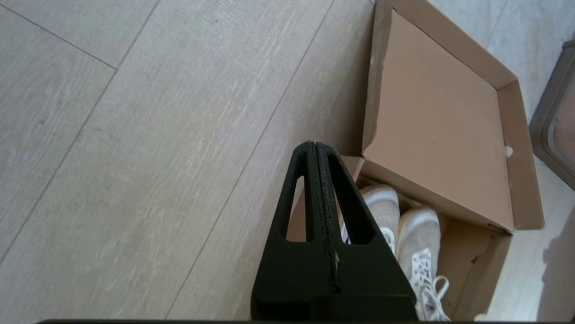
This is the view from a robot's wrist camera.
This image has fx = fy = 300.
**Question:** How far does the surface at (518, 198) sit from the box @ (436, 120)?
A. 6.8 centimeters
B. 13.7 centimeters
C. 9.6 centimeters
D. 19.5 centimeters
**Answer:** D. 19.5 centimeters

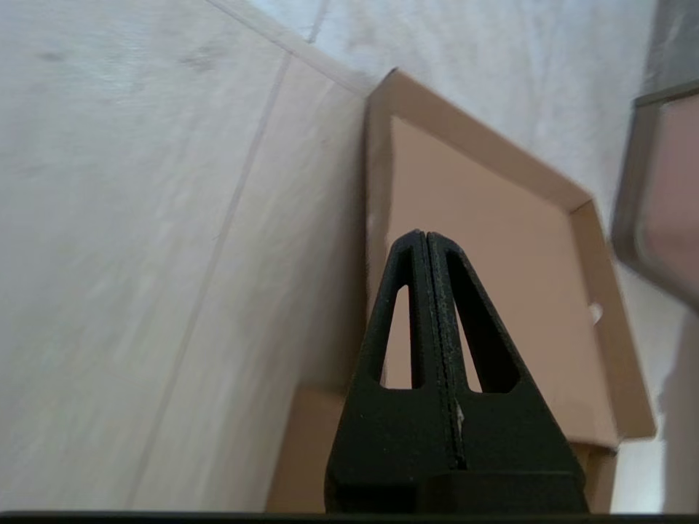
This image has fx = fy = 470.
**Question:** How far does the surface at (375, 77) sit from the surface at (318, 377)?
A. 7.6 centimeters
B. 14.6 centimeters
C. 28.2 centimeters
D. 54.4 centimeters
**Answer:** C. 28.2 centimeters

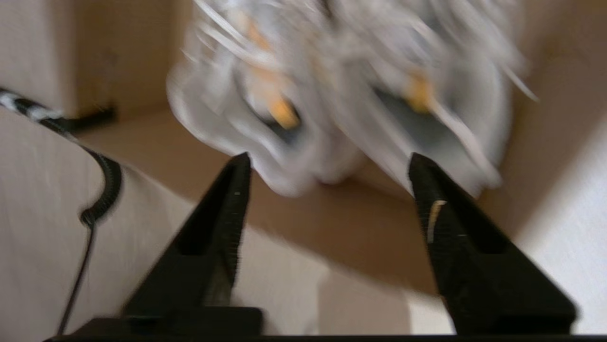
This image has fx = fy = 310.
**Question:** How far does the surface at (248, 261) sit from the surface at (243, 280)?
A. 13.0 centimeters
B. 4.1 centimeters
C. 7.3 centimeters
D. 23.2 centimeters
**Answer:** B. 4.1 centimeters

